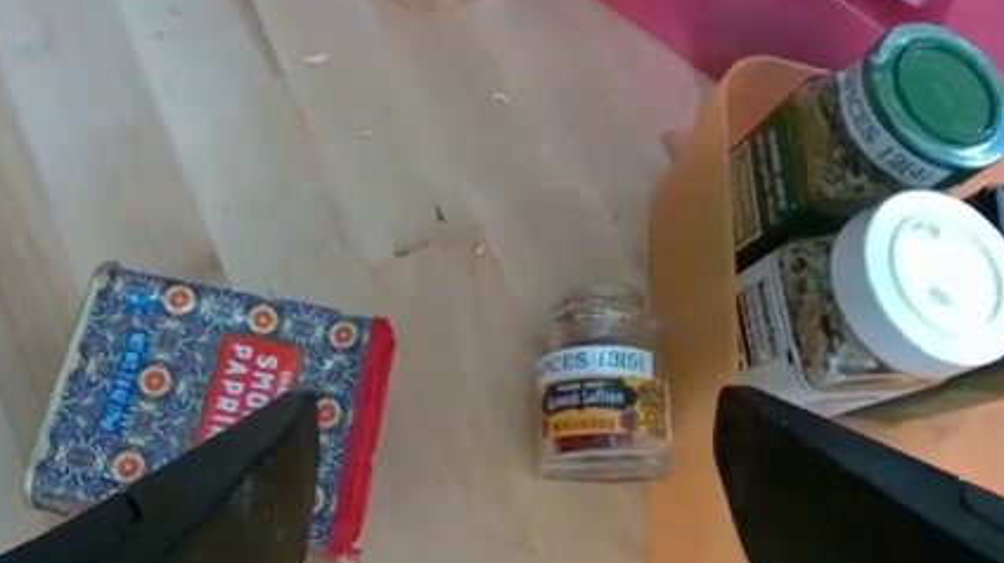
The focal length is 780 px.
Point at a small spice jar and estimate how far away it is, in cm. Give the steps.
Pixel: (605, 419)
Endpoints: (603, 287), (603, 479)
Apparent size = 479 - 287 = 192 px
True size: about 6.1 cm
Depth = focal length * true size / apparent size = 780 * 6.1 / 192 = 24.8 cm
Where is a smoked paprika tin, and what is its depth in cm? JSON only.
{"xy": [190, 351], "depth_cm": 20.5}
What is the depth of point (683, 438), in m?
0.239
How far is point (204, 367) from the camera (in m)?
0.205
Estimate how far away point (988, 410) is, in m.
0.304
